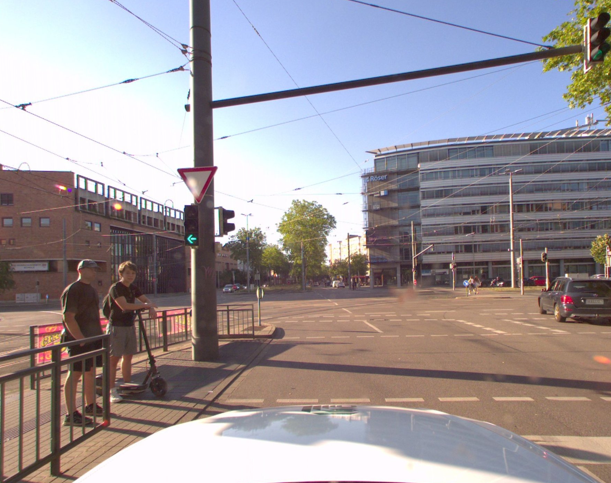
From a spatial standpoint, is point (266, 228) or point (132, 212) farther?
point (132, 212)

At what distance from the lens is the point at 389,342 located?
8.07 meters

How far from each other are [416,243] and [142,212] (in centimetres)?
5546

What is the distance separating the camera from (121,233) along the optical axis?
223 feet

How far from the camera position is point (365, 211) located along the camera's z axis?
64.5 metres

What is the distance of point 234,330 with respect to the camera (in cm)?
1045

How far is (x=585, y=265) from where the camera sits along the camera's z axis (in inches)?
2158

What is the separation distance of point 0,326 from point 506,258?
6238cm

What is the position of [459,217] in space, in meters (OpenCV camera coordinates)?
(26.90, -4.02, 57.51)

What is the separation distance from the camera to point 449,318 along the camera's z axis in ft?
42.9

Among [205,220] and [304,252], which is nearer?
[205,220]

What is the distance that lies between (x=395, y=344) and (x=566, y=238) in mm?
62843

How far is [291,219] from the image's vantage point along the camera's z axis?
6659cm

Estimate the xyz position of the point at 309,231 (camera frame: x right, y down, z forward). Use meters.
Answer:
(1.03, -1.72, 66.05)

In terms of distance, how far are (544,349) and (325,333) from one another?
5.50 meters

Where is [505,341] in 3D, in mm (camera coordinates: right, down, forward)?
(5014, 2438, 7884)

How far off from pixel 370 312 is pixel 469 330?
6.62m

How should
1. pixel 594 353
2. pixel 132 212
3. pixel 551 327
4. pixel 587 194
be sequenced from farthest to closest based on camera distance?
pixel 132 212
pixel 587 194
pixel 551 327
pixel 594 353

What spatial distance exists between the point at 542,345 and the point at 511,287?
37524 millimetres

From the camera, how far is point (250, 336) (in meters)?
9.50

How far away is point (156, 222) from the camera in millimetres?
79293

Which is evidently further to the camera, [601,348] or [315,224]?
[315,224]

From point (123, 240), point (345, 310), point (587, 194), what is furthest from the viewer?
point (123, 240)
